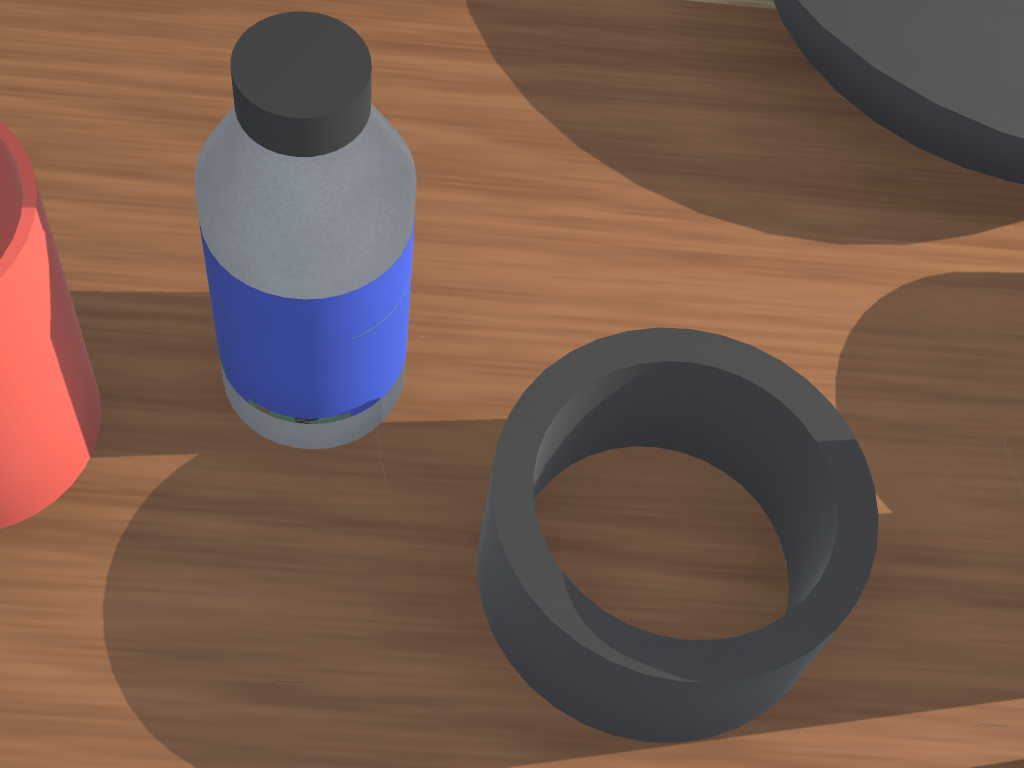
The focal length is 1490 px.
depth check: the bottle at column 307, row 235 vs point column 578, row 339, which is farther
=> point column 578, row 339
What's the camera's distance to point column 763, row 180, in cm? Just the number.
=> 48.1
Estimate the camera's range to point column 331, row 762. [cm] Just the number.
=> 37.5
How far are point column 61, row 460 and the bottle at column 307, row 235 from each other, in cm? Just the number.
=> 10.6
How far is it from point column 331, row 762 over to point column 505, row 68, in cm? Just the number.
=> 23.7
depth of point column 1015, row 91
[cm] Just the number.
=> 50.5
